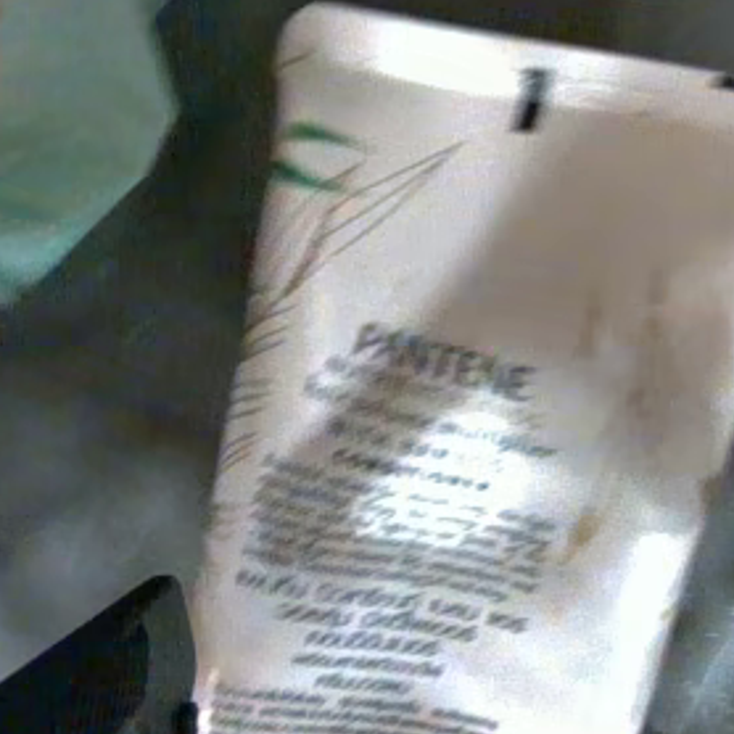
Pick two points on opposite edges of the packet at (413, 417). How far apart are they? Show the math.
Real size ~ 6.6 cm
Endpoints: (235, 390), (718, 464)
Size in pixels = sqrt((718 - 235)**2 + (464 - 390)**2) = 489 px
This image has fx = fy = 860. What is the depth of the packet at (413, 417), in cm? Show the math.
Distance from the camera = focal length * real size / size in pixels = 860 * 6.6 / 489 = 11.6 cm
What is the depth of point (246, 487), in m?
0.112
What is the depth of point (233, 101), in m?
0.127
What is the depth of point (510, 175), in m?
0.111
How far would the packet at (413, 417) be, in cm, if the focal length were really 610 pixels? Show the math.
Distance from the camera = focal length * real size / size in pixels = 610 * 6.6 / 489 = 8.2 cm
